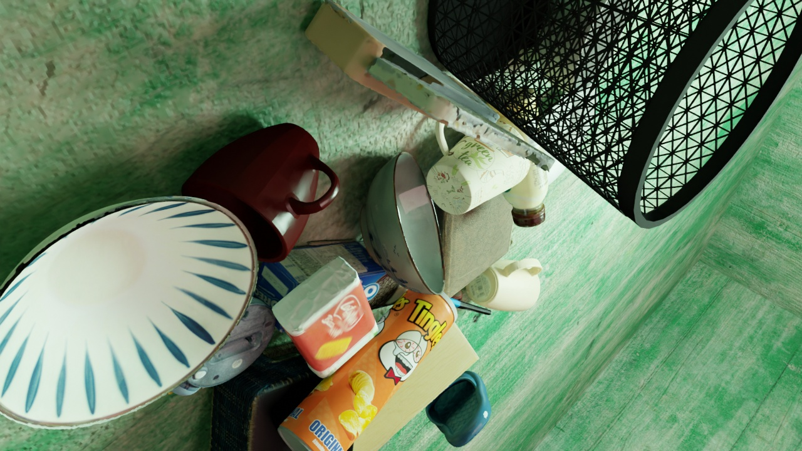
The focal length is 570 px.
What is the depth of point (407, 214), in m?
0.550
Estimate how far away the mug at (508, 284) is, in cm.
89.7
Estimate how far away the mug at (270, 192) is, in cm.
42.0
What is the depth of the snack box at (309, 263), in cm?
60.7
